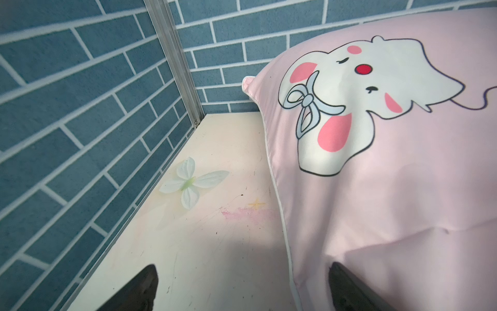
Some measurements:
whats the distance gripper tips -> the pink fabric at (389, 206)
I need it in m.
0.079 m
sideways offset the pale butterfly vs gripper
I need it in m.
left 0.105 m
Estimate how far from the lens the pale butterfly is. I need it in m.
0.310 m
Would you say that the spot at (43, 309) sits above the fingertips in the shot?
no
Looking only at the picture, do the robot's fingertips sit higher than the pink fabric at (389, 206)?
no
